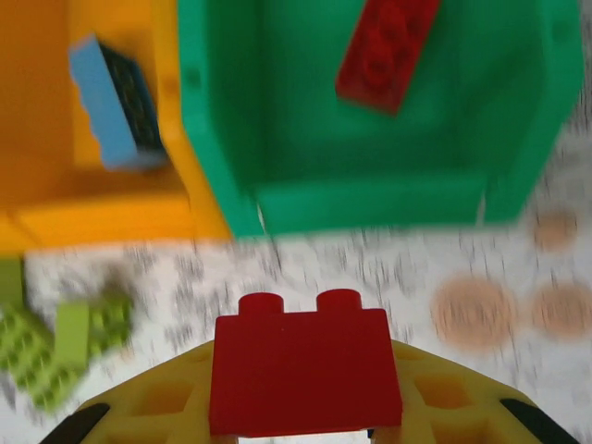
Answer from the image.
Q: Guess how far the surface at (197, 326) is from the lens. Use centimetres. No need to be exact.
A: approx. 20 centimetres
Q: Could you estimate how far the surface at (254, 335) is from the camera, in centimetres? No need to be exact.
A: approx. 6 centimetres
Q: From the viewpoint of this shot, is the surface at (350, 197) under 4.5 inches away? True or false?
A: false
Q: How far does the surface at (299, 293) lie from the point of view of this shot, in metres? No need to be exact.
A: approx. 0.19 metres
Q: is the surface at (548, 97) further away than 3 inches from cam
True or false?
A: true
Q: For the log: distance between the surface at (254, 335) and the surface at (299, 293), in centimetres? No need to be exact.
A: approx. 13 centimetres
